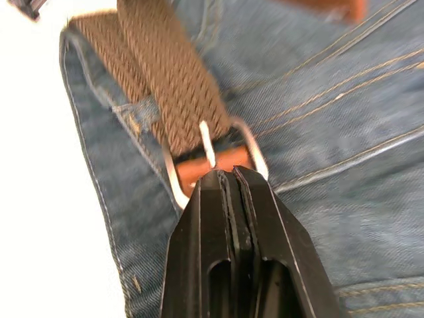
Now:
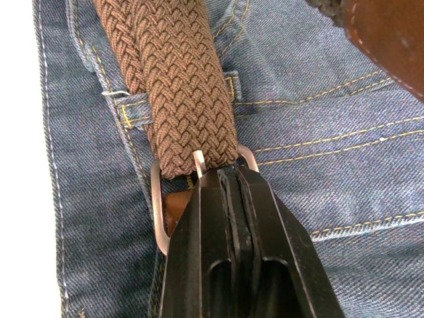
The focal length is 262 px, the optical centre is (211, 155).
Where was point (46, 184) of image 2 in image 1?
[92, 196]
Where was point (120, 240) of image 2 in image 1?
[152, 221]
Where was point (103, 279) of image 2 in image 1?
[144, 250]
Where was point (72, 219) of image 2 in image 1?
[115, 214]
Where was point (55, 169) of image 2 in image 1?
[97, 183]
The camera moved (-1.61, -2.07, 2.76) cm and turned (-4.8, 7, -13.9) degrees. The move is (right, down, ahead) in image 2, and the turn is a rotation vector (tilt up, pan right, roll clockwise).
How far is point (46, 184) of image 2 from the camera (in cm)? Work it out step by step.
Same point in image 1: (92, 196)
Lens distortion: small
With the camera's turn undone = (92, 196) rotated by (4.8, -7, 13.9) degrees = (48, 140)
Parallax in y = 140 − 184 = -44 px
Pixels from centre = 140 − 155 = -15 px
Depth = (focal length × move down − pixels from centre × move ahead) / parallax = (262 × (-2.07) − (-15) × 2.76) / (-44) = (-542.34 − (-41.4)) / (-44) = -500.94 / (-44) = 11.4 cm
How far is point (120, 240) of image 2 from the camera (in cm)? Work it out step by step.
Same point in image 1: (152, 221)
Lens distortion: small
With the camera's turn undone = (152, 221) rotated by (4.8, -7, 13.9) degrees = (107, 180)
Parallax in y = 180 − 240 = -60 px
Pixels from centre = 180 − 155 = 25 px
Depth = (focal length × move down − pixels from centre × move ahead) / parallax = (262 × (-2.07) − 25 × 2.76) / (-60) = (-542.34 − 69) / (-60) = -611.34 / (-60) = 10.2 cm
